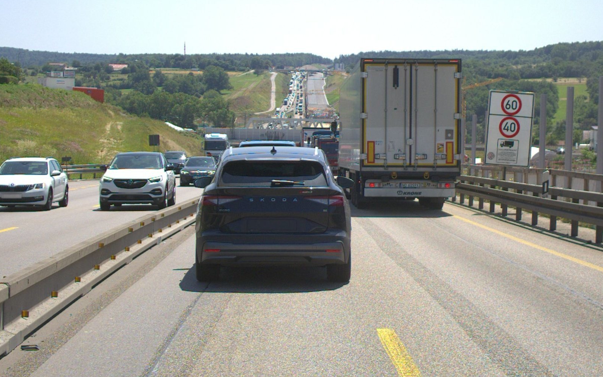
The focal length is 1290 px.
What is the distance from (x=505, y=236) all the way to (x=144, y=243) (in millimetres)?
8280

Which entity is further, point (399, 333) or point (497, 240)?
point (497, 240)

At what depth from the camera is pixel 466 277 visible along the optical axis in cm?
1619

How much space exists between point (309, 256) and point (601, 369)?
17.1ft

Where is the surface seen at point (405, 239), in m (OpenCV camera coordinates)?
(1.87, 0.91, 23.17)

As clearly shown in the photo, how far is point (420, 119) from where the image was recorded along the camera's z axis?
32.9 m

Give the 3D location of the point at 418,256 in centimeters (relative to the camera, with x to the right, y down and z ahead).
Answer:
(176, 102, 1949)

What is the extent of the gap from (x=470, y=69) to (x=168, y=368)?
24.3 metres

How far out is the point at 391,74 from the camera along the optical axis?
3284cm

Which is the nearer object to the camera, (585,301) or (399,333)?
(399,333)

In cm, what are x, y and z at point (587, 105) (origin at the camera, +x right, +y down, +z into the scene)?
(1037, -299, 4681)

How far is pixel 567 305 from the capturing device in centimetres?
1320

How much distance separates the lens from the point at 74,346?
1017cm

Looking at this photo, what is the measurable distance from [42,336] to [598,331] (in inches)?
188

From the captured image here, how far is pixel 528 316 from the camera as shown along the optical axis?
1234 cm

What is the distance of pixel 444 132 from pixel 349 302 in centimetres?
2000

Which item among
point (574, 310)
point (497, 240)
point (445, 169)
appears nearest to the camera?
point (574, 310)

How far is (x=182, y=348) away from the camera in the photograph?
10042 mm

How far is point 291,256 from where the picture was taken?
13923 mm

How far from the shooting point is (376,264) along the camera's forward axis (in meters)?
17.9

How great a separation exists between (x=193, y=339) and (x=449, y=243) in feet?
39.6

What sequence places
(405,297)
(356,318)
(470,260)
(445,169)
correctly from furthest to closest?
(445,169) → (470,260) → (405,297) → (356,318)
